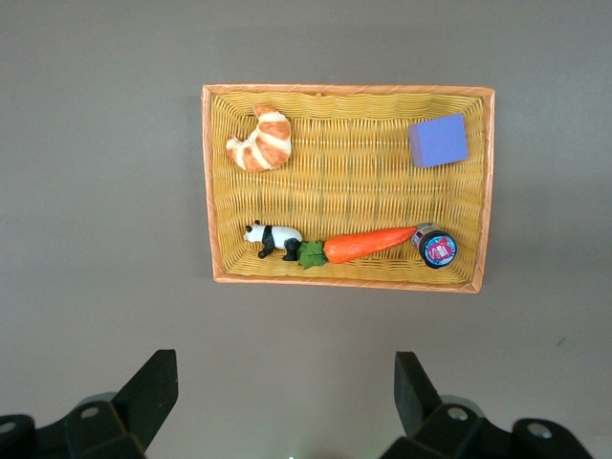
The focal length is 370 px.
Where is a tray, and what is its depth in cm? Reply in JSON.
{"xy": [349, 186], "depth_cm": 57.6}
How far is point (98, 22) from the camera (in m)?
0.56
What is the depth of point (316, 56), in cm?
54.8
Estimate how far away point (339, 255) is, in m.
0.56
